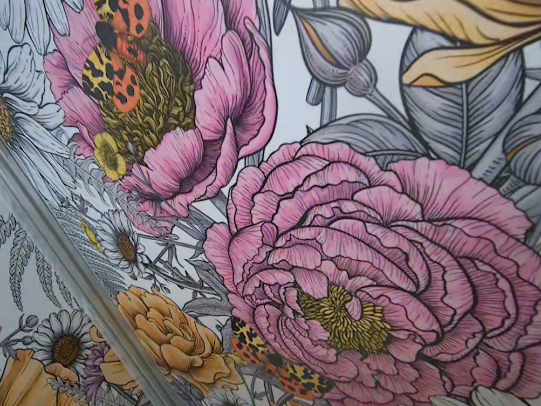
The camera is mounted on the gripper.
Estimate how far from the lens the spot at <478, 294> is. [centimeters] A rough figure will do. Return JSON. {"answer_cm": 32}
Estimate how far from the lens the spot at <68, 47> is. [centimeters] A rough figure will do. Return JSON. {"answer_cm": 39}
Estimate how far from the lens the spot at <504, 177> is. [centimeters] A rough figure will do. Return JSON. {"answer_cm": 28}
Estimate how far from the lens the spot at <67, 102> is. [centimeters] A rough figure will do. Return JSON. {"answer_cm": 44}
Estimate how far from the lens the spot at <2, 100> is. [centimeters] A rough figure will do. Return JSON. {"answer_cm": 49}
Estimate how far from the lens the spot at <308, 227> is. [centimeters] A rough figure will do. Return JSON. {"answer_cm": 37}
